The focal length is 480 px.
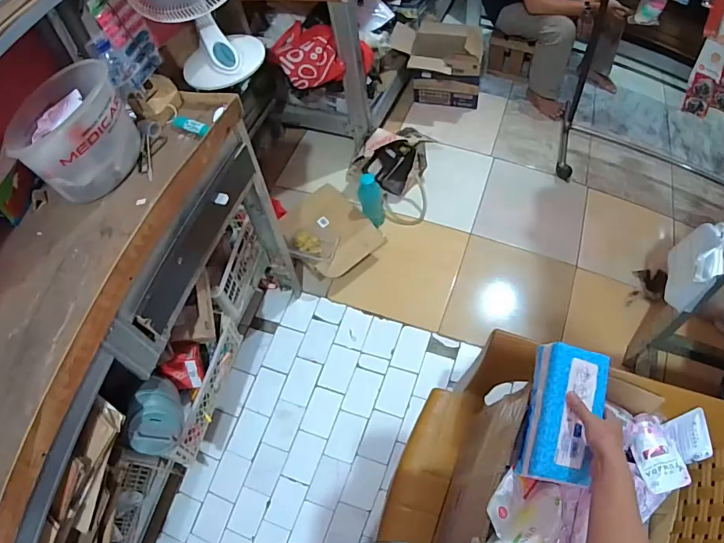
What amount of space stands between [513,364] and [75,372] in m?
0.748

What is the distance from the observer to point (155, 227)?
821mm

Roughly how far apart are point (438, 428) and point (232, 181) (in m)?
0.685

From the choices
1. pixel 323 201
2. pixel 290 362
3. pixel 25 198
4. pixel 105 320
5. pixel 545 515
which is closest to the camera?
pixel 545 515

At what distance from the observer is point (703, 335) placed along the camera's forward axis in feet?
4.499

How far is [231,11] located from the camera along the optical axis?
1.388 metres

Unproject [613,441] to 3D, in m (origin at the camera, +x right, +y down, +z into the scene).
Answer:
(0.313, 0.201, 0.504)

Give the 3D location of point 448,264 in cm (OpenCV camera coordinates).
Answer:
(29.4, -2.6, 162.3)

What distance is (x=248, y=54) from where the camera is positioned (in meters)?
1.266

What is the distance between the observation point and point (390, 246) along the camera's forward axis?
165.8 centimetres

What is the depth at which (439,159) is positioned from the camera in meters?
1.813

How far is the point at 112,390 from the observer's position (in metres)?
0.844

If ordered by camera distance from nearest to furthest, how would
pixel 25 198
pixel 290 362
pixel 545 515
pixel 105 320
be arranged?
pixel 545 515, pixel 105 320, pixel 25 198, pixel 290 362

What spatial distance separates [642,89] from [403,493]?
217.1 cm

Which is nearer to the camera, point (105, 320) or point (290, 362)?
point (105, 320)

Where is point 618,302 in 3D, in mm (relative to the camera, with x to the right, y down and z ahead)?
(868, 82, 1453)

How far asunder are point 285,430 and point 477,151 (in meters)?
1.245

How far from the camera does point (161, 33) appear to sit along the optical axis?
1193 millimetres

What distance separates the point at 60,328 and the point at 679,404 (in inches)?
43.13

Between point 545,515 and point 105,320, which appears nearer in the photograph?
point 545,515

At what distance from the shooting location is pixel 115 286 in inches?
29.37

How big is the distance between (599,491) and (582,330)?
1067 millimetres
